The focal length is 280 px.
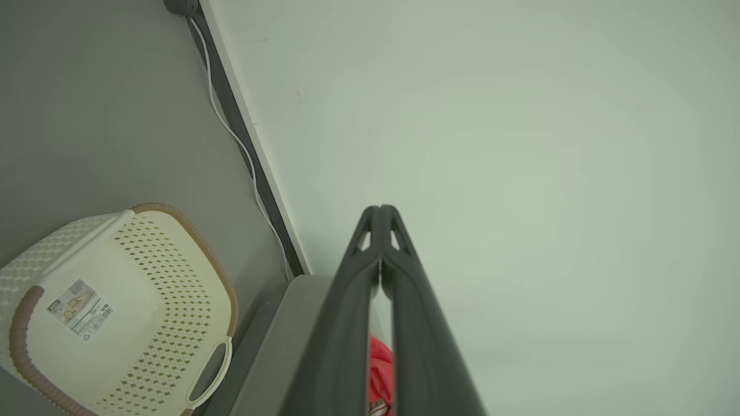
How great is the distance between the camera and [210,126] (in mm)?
613

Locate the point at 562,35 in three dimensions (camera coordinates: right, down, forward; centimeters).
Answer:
(31.8, -27.3, 44.8)

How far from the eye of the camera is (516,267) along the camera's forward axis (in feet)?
2.54

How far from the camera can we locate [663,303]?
73.6 cm

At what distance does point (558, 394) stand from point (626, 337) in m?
0.38

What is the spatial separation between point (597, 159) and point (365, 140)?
0.48 m

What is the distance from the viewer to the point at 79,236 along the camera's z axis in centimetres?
28.8

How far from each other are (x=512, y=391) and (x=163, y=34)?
5.432 ft

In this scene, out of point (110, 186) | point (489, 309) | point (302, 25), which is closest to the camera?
point (110, 186)

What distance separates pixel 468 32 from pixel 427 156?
0.25 metres

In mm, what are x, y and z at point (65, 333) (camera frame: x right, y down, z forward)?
(-397, 174, 341)

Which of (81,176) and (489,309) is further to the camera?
(489,309)

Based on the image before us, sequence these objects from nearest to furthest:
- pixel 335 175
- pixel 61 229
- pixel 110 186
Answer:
1. pixel 61 229
2. pixel 110 186
3. pixel 335 175

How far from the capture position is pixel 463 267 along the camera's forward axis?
818 mm

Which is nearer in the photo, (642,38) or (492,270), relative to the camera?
(642,38)

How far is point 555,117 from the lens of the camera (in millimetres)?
528

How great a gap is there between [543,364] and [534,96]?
39.07 inches

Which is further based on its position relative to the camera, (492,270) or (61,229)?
(492,270)

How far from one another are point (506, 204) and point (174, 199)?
2.327 ft

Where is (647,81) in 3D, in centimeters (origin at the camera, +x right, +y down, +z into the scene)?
(48.2, -20.7, 46.1)

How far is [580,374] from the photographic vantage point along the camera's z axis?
3.187ft

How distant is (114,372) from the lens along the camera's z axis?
387 mm

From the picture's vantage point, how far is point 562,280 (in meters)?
0.77
